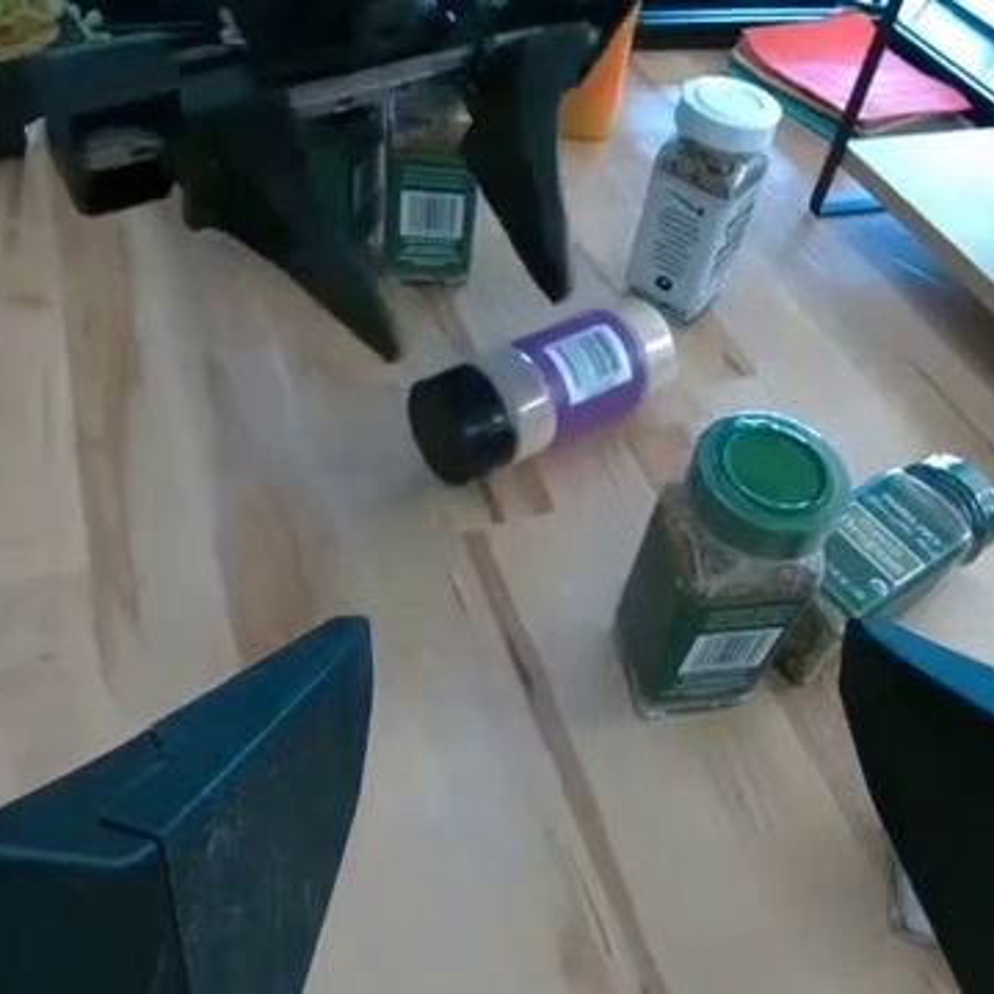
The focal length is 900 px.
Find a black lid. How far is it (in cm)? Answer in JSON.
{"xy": [465, 429], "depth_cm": 31.7}
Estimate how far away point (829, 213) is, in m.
0.550
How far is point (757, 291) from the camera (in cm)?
48.8
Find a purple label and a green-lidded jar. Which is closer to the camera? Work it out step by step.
Purple label: pixel (586, 354), depth ≈ 34.2 cm
Green-lidded jar: pixel (727, 564), depth ≈ 25.1 cm
Comparison: 25.1 < 34.2
Closer to the camera: green-lidded jar
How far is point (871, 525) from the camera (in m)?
0.327
